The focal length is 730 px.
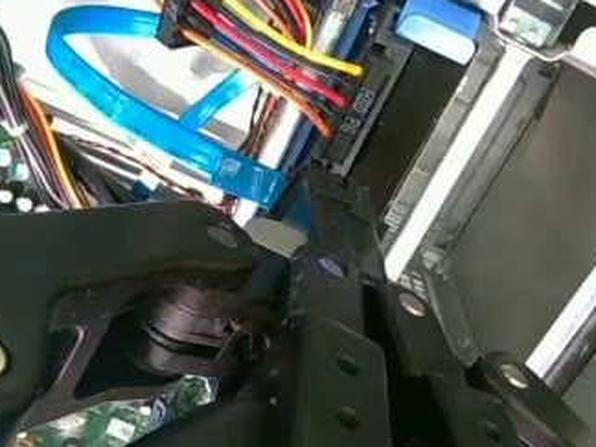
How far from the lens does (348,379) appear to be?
0.088 metres

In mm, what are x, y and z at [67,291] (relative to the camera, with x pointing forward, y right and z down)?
(84, -27, 8)

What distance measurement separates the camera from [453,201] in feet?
1.095

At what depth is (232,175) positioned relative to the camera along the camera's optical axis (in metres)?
0.160

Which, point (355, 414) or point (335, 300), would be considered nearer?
point (355, 414)

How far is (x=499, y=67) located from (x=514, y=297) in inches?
4.11

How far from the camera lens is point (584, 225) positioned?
216 millimetres

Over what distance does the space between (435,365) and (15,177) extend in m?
0.256

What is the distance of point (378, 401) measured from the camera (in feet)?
0.284

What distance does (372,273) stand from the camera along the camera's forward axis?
5.19 inches

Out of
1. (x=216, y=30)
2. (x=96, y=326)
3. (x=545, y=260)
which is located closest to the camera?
(x=96, y=326)

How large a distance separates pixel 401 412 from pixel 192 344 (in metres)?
0.033

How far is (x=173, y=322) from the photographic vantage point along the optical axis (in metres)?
0.108

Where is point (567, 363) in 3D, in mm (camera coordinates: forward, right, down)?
(172, 64, 33)

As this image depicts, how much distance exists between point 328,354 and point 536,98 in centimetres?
25.2

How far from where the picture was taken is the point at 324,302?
0.111 meters

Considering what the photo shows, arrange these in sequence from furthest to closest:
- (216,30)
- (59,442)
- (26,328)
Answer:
1. (59,442)
2. (216,30)
3. (26,328)

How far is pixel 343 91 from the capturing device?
0.162 meters

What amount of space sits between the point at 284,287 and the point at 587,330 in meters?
0.088

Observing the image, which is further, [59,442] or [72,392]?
[59,442]

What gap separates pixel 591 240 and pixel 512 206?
0.278 ft

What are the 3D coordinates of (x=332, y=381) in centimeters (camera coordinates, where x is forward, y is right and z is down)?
(8.6, 0.4, 1.9)

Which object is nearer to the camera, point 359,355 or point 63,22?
point 359,355
